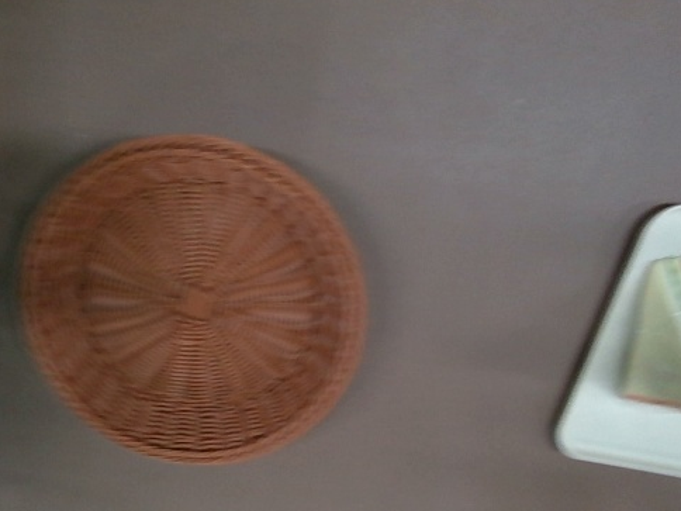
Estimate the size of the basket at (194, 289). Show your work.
Real size ≈ 28.7 cm
Opposite edges: (21, 299), (365, 299)
Size in pixels = 365 − 21 = 344 px
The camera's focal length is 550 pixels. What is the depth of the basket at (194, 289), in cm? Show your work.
Depth = focal length × real size / size in pixels = 550 × 28.7 / 344 = 45.9 cm
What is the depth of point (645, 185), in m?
0.48
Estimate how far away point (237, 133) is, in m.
0.46
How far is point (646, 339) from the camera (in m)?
0.51
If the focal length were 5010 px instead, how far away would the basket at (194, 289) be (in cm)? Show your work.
Depth = focal length × real size / size in pixels = 5010 × 28.7 / 344 = 418.0 cm
